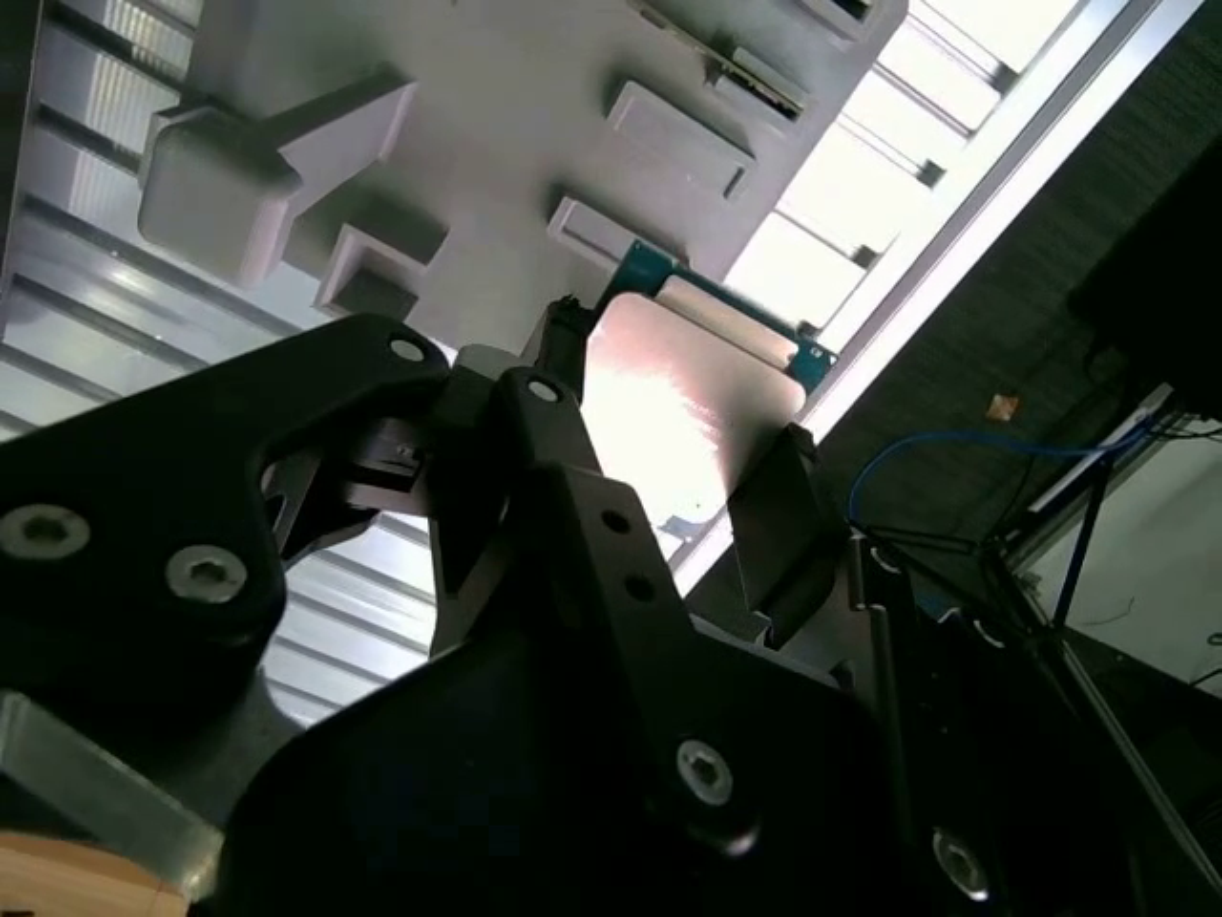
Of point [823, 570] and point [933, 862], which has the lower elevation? Point [823, 570] is lower.
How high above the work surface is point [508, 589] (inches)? It's 9.4 inches up.
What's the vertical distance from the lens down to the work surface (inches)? The camera is at 12.1 inches.
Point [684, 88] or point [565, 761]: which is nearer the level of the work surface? Point [684, 88] is lower.
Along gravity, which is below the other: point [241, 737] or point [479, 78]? Point [479, 78] is lower.
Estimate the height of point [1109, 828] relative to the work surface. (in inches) Its height is 10.1 inches.
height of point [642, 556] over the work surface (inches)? It's 9.5 inches up.
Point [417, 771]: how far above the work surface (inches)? It's 10.7 inches up.
